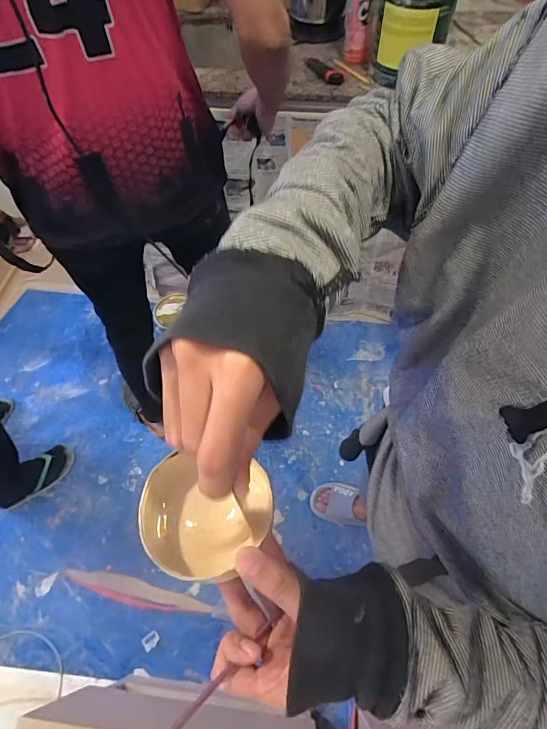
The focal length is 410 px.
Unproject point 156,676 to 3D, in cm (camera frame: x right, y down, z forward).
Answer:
(-33.9, 89.7, 122.8)

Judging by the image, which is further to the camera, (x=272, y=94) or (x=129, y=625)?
(x=129, y=625)

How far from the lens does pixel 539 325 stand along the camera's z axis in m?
0.249

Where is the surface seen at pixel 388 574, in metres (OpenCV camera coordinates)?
(0.075, 0.136, 0.274)

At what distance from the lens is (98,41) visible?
0.496 meters

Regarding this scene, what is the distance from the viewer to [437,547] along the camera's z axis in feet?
1.212

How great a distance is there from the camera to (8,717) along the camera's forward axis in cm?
117.6

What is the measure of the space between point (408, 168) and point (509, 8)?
1.330 meters

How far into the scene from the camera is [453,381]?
33.1 cm

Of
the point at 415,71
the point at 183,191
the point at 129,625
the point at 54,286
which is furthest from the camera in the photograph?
the point at 54,286

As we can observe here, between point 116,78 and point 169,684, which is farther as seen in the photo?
point 169,684

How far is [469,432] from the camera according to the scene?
1.078ft

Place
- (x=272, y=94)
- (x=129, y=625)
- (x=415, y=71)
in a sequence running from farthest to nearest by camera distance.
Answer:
(x=129, y=625) > (x=272, y=94) > (x=415, y=71)

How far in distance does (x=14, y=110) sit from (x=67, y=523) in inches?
50.42

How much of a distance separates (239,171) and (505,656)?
48.69 inches

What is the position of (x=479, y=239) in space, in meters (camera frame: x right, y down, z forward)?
(0.154, -0.094, 0.299)

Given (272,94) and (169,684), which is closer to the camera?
(272,94)

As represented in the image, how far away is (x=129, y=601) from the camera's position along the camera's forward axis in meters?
1.343

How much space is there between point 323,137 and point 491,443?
0.880 ft

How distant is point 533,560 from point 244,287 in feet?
0.915

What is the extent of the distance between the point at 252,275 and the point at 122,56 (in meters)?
0.529

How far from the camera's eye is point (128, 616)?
1327 mm

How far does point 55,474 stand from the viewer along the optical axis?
4.855 feet
